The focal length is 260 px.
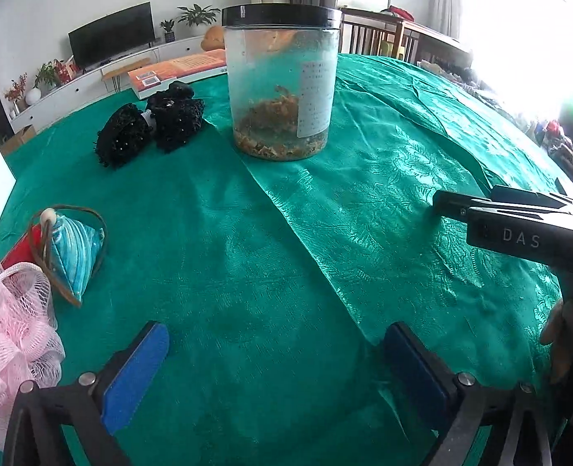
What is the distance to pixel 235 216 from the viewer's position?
15.8 centimetres

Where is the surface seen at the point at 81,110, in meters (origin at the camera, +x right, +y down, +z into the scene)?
(-0.395, -0.253, 0.337)

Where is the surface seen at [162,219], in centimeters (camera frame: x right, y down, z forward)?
(-8.2, -1.0, 15.5)

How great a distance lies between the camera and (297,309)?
0.120m

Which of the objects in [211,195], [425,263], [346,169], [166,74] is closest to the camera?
[425,263]

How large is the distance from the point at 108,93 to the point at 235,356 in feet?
9.152

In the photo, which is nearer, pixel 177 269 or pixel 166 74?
pixel 177 269

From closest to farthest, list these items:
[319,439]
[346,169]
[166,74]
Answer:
[319,439]
[346,169]
[166,74]

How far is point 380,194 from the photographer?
0.579 feet

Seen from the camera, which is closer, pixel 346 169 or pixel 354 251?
pixel 354 251

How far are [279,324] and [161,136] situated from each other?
0.672 feet

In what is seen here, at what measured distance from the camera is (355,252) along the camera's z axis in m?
0.143

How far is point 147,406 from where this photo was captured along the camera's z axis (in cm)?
8.3

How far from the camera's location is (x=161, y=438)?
2.91 inches

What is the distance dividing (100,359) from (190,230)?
94 mm

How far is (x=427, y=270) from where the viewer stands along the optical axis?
0.136 m

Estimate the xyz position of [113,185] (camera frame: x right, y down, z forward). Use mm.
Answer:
(-146, -43, 179)

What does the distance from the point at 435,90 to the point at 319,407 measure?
22.76 inches

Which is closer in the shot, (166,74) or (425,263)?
(425,263)

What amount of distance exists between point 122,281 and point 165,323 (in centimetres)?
4.1

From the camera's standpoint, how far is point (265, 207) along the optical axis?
0.163 metres

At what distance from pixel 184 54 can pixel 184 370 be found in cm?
281.5

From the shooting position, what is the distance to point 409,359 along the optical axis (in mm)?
81
